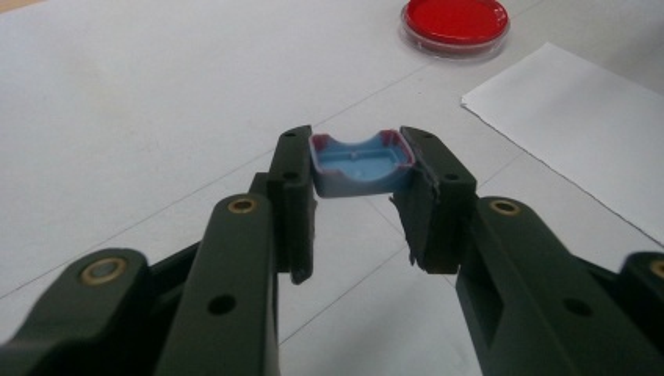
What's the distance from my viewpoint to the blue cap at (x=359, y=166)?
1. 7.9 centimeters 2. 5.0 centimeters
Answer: 1
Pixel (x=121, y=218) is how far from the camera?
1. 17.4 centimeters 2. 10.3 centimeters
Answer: 1
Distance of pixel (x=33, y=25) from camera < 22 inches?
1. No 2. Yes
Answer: 2
